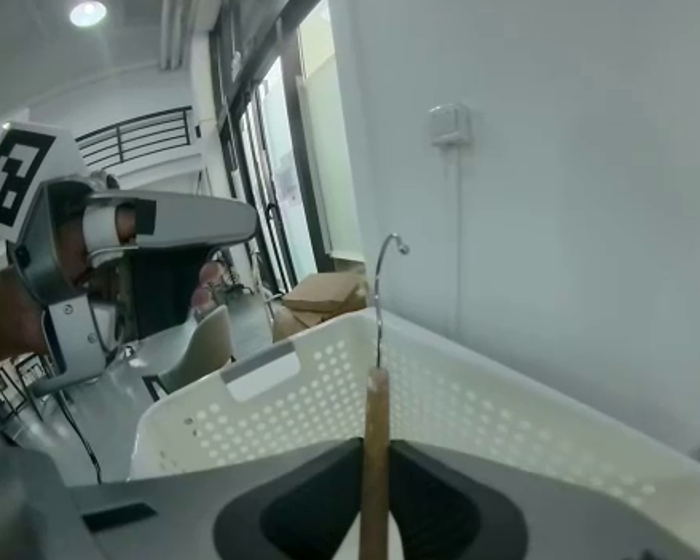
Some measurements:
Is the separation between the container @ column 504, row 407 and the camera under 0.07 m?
Nope

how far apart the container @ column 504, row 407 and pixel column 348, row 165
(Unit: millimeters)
About 1448 mm apart.

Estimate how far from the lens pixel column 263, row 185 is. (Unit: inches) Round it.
Close to 93 in.

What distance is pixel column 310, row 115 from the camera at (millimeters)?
Roughly 1544 mm.

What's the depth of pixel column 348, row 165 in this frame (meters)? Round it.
Close to 1.37 m.

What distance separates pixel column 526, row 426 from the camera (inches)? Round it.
I'd say 5 in.

